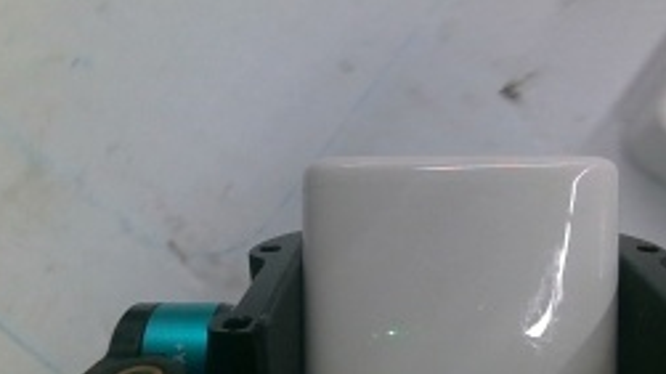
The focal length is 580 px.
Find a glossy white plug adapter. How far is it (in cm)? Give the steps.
Position in the image: (460, 263)
Endpoints: (306, 328), (614, 328)
Apparent size = 614 - 306 = 308 px
Real size: about 4.7 cm
Distance = focal length * real size / apparent size = 580 * 4.7 / 308 = 8.9 cm
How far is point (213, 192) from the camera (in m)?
0.20
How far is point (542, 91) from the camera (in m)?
0.20
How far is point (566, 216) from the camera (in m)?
0.09
